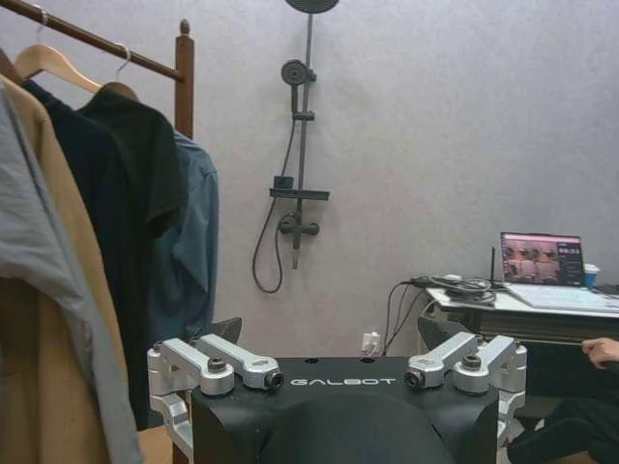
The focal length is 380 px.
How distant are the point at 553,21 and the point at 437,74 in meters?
0.57

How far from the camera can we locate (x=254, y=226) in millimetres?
1889

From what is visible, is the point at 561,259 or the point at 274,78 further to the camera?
the point at 274,78

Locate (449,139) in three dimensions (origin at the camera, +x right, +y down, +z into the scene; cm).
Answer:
(65.5, -46.0, 180.3)

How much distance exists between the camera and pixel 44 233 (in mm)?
482

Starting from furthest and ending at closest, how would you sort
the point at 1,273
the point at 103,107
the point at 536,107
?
1. the point at 536,107
2. the point at 103,107
3. the point at 1,273

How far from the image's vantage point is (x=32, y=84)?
634 millimetres

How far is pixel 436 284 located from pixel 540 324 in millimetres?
394

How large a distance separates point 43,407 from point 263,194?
141.3cm

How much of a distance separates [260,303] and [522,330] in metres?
1.16

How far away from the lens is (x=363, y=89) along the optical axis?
180.4 cm

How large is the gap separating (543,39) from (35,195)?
6.830 feet

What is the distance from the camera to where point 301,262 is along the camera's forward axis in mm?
1893

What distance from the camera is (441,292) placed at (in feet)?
4.94

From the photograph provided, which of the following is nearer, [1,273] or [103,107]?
[1,273]

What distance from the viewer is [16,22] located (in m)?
1.85

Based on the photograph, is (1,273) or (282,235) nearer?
(1,273)

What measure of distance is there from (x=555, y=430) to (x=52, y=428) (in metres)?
1.42

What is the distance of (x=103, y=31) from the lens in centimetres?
182.6

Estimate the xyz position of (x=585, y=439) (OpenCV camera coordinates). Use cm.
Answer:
(83.0, 61.5, 114.2)

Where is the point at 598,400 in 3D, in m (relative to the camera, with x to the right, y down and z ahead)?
(0.918, 0.526, 1.207)

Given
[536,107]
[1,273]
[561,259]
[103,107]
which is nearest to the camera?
[1,273]

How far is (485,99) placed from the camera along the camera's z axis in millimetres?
1777
